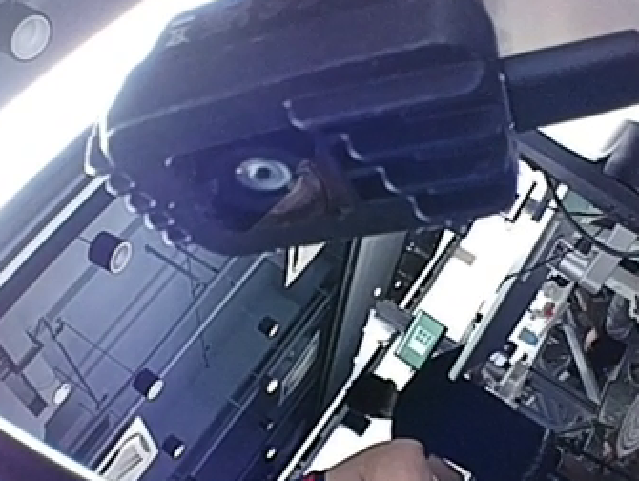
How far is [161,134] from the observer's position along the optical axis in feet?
0.257

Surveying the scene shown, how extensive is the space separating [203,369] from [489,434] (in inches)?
87.21

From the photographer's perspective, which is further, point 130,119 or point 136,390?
point 136,390

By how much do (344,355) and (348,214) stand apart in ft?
13.471

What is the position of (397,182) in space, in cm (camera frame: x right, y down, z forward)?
(1.0, -0.7, 8.0)

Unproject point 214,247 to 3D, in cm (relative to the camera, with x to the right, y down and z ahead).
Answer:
(-1.6, 0.1, 9.9)

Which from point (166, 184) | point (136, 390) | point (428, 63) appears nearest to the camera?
point (428, 63)

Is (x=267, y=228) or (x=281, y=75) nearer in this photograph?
(x=281, y=75)

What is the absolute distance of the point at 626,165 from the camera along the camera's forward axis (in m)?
0.355

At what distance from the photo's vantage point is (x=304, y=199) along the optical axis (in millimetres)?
87

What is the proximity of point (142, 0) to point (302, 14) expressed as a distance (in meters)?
0.518

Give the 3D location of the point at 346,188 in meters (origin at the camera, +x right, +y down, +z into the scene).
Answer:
(0.003, -0.007, 0.084)

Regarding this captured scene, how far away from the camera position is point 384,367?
140.39 inches

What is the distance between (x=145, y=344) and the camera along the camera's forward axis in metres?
3.890

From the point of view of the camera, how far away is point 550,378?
333.6 centimetres

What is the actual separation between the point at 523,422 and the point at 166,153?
2.752 meters

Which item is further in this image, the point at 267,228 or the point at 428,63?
the point at 267,228

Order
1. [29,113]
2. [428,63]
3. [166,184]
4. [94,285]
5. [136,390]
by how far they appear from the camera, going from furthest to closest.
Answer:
[136,390], [94,285], [29,113], [166,184], [428,63]

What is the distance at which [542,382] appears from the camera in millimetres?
3295

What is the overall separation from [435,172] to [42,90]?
47.9 cm

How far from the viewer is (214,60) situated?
7.5cm

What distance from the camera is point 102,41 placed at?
1.666 feet

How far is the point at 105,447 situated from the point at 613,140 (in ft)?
13.403
